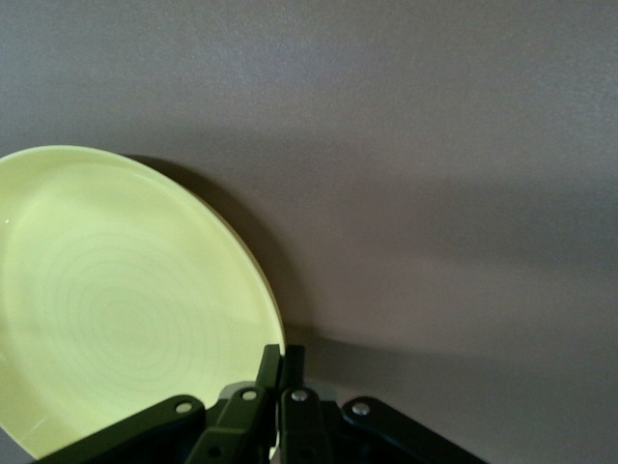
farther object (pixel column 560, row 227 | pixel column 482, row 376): pixel column 482, row 376
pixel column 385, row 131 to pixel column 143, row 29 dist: 0.103 m
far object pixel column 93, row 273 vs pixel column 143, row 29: pixel column 93, row 273
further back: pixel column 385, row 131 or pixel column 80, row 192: pixel column 80, row 192
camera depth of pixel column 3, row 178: 0.158 m
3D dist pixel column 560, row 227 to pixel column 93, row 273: 0.198 m
